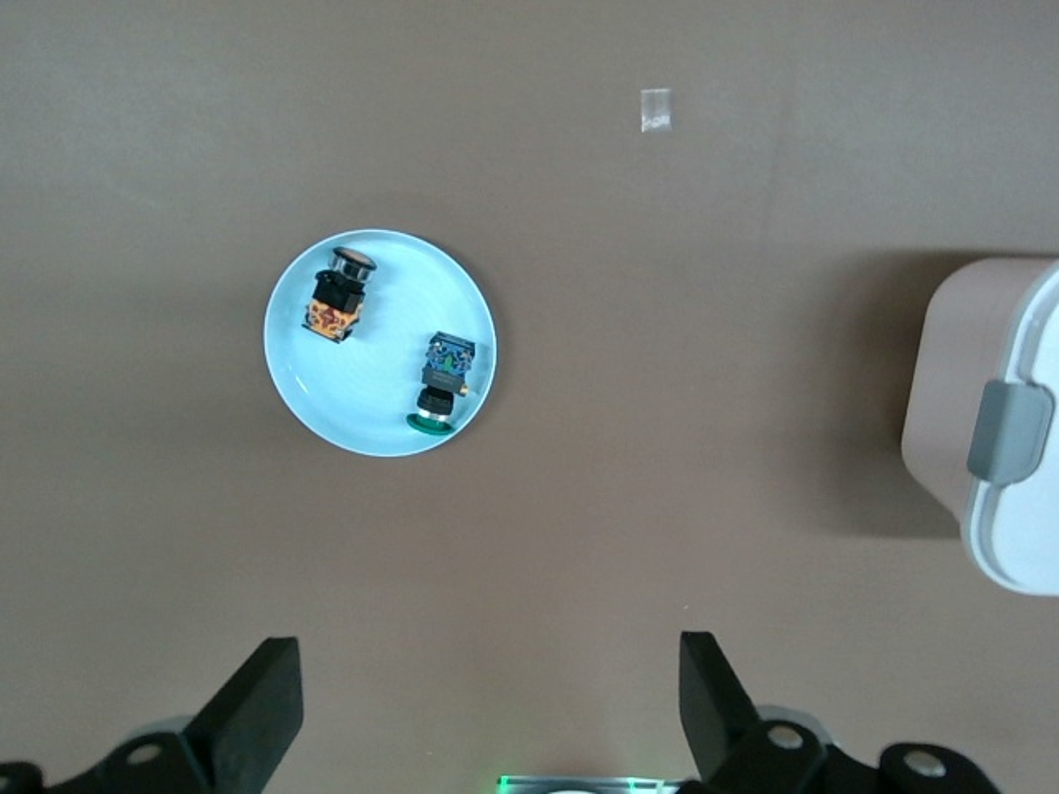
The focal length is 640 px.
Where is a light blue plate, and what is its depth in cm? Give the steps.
Position in the image: (351, 389)
Opposite edges: (265, 343), (495, 343)
Size in pixels = 495 − 265 = 230 px
Actual size ≈ 18.5 cm
Distance = focal length × actual size ÷ size in pixels = 640 × 18.5 ÷ 230 = 51.5 cm
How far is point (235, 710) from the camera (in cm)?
11.8
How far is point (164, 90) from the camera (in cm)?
47.0
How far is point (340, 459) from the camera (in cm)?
55.7
